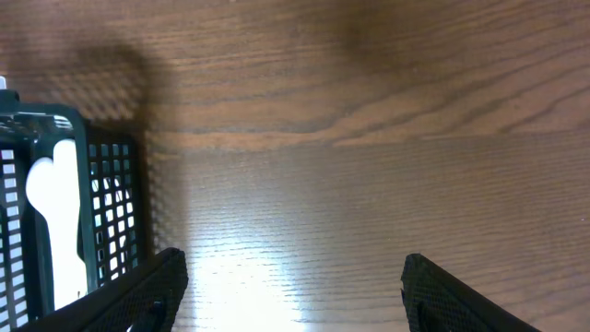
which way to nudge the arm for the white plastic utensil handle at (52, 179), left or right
Left

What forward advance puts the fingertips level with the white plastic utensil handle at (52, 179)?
Approx. 16.2 centimetres

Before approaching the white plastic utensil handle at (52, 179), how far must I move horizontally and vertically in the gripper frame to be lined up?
Left 21.6 centimetres and down 5.1 centimetres

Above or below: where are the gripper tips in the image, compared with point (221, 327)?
Above

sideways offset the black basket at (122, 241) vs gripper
Left 13.5 centimetres

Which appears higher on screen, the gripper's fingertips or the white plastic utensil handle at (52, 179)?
The white plastic utensil handle at (52, 179)

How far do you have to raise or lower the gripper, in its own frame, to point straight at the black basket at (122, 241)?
Down 8.1 centimetres

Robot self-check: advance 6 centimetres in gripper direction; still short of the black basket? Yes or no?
Yes

